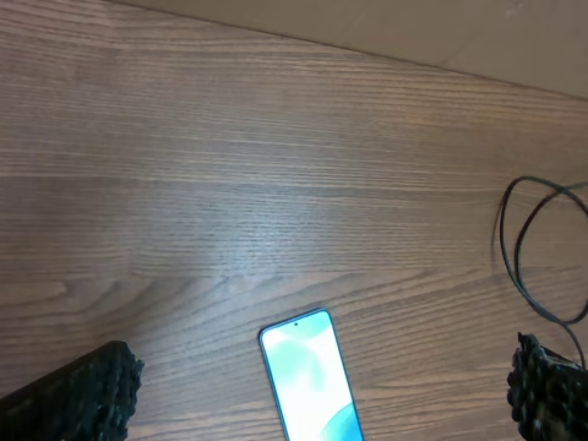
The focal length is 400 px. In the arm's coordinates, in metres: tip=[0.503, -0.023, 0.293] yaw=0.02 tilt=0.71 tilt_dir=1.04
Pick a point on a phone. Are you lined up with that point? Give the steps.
Phone: at (300, 350)
Where the gripper would land, going straight down: (193, 295)
Gap right in the image ≈ 0.102 m
Gap up in the image ≈ -0.054 m
Image right, in the arm's axes = (cos(yaw), sin(yaw)) = (cos(0.02), sin(0.02)) = (1.000, 0.020)
Image up, in the arm's axes = (-sin(yaw), cos(yaw)) = (-0.020, 1.000)
Move = gap right * image right + gap up * image up = 0.102 * (1.000, 0.020) + (-0.054) * (-0.020, 1.000) = (0.103, -0.052) m
Goal = tip + move = (0.503, -0.023) + (0.103, -0.052) = (0.606, -0.075) m
Distance to move = sqrt(0.103^2 + (-0.052)^2) = 0.115 m
Lined up (within 0.02 m)? 0.115 >= 0.02, so no
